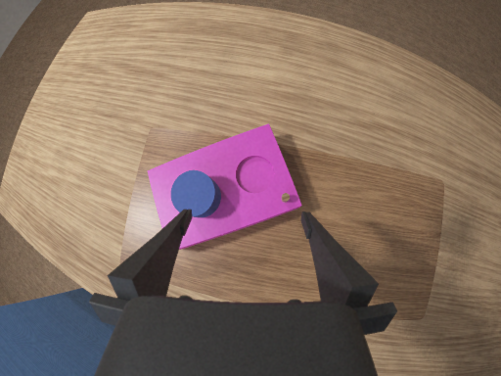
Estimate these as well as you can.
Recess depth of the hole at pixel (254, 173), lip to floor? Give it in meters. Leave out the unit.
0.006

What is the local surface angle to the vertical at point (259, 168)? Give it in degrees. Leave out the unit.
90

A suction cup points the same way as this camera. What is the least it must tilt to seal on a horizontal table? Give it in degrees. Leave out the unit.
11

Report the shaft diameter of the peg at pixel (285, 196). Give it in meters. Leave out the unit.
0.008

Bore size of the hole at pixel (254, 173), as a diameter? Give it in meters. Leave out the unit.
0.041

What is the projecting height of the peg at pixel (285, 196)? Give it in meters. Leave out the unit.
0.013

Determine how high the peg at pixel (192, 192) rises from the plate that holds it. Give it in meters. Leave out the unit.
0.030

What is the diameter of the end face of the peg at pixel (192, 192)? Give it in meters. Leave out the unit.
0.045

